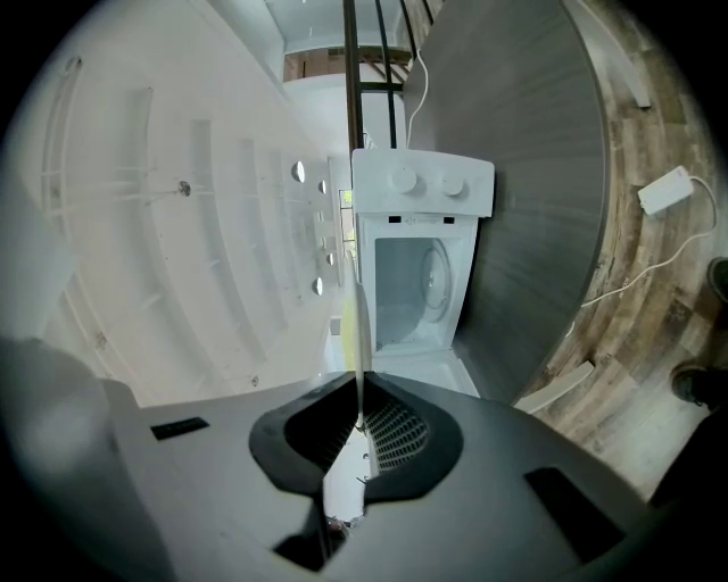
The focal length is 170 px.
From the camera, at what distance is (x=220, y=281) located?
9.815 feet

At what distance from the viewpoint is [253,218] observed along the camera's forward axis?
155.21 inches

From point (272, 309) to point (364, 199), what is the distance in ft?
17.975

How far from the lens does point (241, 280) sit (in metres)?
3.625

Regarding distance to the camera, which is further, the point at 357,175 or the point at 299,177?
the point at 299,177

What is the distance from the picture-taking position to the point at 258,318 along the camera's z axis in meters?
4.237

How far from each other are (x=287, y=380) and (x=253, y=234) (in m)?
3.838

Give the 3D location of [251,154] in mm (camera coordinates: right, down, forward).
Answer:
(-2939, -3589, 3371)

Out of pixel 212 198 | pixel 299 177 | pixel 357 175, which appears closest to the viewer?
pixel 357 175

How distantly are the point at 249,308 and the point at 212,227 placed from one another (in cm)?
211.2

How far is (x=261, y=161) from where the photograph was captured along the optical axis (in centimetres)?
379.9

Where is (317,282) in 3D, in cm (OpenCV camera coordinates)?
(-134.4, -20.7, 501.4)

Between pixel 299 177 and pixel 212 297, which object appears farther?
pixel 299 177

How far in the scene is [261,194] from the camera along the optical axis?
4.112 metres

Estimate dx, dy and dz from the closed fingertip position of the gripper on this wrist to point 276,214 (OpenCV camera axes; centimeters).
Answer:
(-280.4, -251.2, 491.1)

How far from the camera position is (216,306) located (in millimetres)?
2848

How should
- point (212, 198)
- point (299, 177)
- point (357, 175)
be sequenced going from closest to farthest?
1. point (357, 175)
2. point (212, 198)
3. point (299, 177)

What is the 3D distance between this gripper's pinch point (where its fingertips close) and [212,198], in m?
4.226

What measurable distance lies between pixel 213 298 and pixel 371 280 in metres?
3.847

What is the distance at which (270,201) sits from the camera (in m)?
4.577

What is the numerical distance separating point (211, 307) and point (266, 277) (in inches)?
83.33

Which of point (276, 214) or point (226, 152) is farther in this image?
point (276, 214)

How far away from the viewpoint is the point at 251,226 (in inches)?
155.41

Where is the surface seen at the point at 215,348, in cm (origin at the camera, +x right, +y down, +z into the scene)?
(-289.4, 116.0, 266.7)

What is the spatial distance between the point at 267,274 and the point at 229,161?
3148 millimetres
